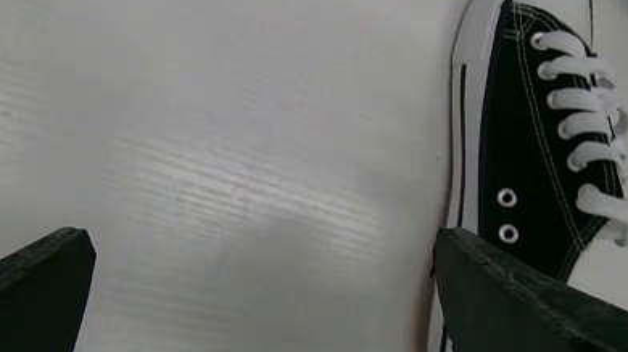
the black shoe at (540, 147) depth along approach from the jaw tips = 0.116 m
required lateral move for the black shoe at (540, 147) = Right
